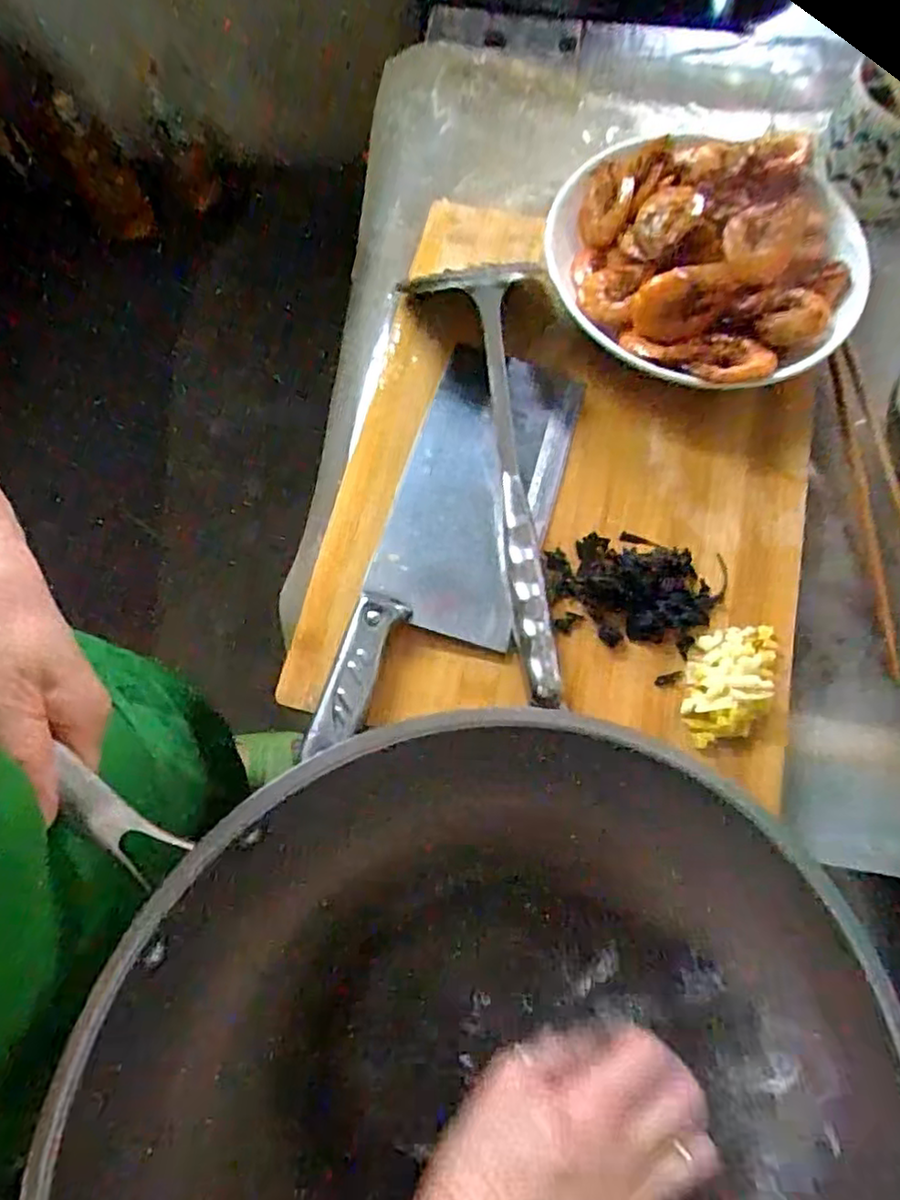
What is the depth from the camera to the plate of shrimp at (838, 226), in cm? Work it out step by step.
Opposite edges: (543, 261), (870, 261)
Real span across the view ≈ 20.8 cm
Apparent span = 870 - 543 = 327 px
Focal length ≈ 680 px
Depth = focal length · real span / apparent span = 680 · 20.8 / 327 = 43.3 cm
